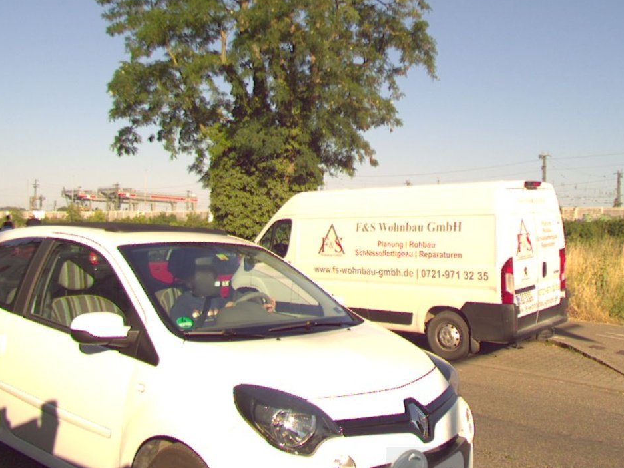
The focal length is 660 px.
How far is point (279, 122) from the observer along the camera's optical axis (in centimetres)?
2135

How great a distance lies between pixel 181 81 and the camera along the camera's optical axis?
20582 mm

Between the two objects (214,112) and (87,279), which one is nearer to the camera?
(87,279)

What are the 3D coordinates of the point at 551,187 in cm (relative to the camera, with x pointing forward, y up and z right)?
(990, 69, 360)

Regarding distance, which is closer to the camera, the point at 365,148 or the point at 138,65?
the point at 138,65

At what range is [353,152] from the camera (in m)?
22.1

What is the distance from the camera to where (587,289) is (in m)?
12.8

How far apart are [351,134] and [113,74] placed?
24.6 ft

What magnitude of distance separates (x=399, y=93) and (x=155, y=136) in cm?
926

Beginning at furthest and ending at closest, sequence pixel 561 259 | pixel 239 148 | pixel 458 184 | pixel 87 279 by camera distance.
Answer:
pixel 239 148
pixel 561 259
pixel 458 184
pixel 87 279

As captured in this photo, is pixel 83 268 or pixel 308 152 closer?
pixel 83 268

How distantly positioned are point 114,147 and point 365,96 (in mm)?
8500

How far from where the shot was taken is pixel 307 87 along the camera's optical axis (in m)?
20.3

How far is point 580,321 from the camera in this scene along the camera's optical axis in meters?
12.2

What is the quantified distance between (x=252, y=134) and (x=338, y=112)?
141 inches

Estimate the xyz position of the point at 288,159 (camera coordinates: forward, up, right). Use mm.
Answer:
(21809, 2409, -767)

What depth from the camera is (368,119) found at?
2116cm

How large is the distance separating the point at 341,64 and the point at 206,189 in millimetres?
8462

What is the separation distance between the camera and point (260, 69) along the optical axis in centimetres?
2201

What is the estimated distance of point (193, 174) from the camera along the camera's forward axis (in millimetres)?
25646

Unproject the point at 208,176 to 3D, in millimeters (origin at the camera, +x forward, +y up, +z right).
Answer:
(22750, 1946, -3540)

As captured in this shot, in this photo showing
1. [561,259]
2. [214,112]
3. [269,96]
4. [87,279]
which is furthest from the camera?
[214,112]

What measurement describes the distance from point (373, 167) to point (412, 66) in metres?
5.83
